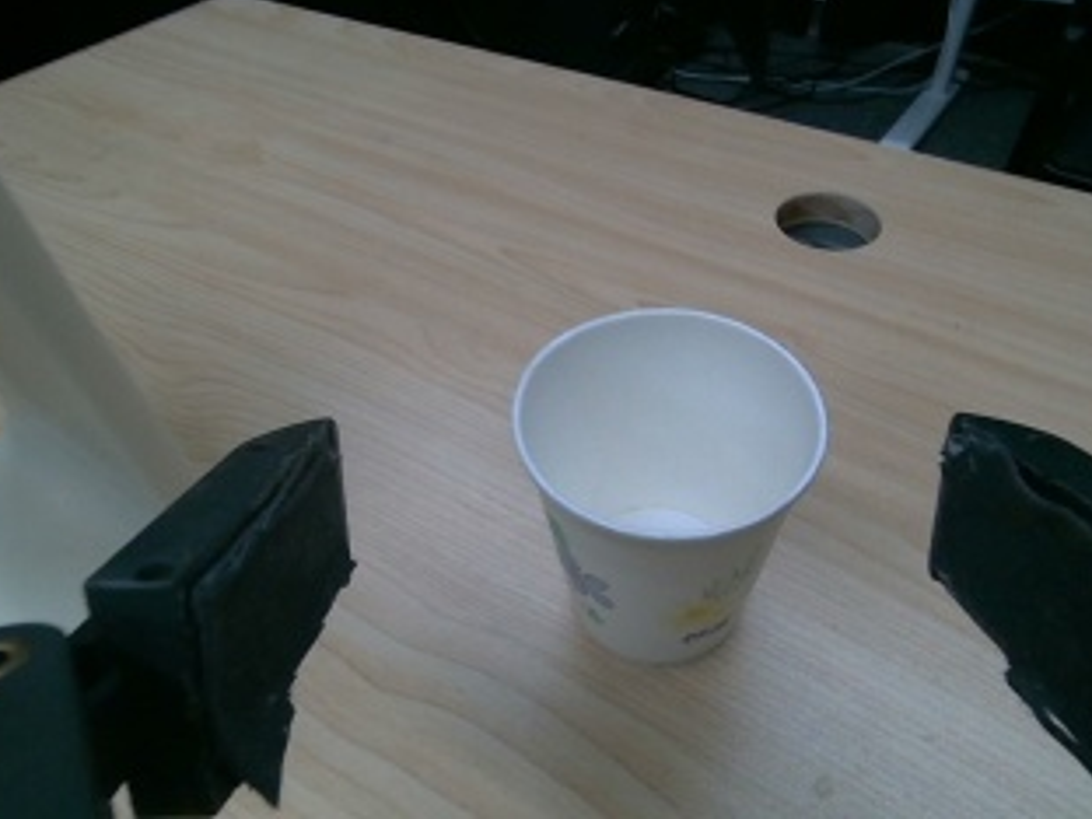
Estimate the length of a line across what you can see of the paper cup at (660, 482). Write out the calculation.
True span: about 6.5 cm
Edge pixels: (551, 524), (823, 421)
Apparent span = sqrt((823 - 551)^2 + (524 - 421)^2) = 291 px
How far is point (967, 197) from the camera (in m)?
0.38
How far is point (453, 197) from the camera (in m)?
0.40
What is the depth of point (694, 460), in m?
0.22
